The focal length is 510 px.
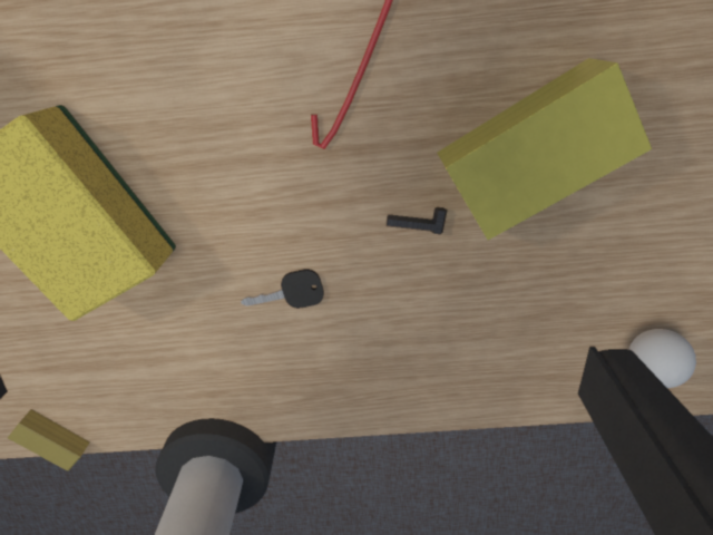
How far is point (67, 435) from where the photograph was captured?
15.81 inches

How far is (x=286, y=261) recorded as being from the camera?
340 millimetres

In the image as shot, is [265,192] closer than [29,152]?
No

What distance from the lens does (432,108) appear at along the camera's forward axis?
11.65 inches

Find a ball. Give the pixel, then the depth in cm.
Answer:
(665, 356), 32.9 cm

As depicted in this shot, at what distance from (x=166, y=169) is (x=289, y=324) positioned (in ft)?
0.432

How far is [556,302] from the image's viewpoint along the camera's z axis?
0.352 m

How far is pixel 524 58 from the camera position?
0.931ft

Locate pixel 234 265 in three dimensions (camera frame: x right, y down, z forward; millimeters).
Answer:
(-82, -1, 341)

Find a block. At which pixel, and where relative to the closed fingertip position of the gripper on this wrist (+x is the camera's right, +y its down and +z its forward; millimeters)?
[546, 146], offset (112, -81, 182)

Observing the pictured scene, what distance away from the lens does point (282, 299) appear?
13.88 inches

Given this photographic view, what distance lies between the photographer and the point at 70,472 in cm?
173.9

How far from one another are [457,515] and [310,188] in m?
1.811

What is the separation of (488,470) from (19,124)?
1.759 m

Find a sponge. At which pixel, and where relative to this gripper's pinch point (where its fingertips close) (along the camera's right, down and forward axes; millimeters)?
(72, 215), offset (-147, -46, 197)

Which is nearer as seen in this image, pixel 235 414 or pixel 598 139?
pixel 598 139

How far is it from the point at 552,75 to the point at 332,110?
0.126 m

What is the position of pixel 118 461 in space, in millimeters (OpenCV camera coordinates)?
(-805, 658, 1716)

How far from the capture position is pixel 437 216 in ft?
1.041

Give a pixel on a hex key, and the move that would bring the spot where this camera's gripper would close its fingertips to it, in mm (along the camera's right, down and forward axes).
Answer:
(419, 222), offset (51, -46, 233)

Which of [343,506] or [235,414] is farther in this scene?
[343,506]
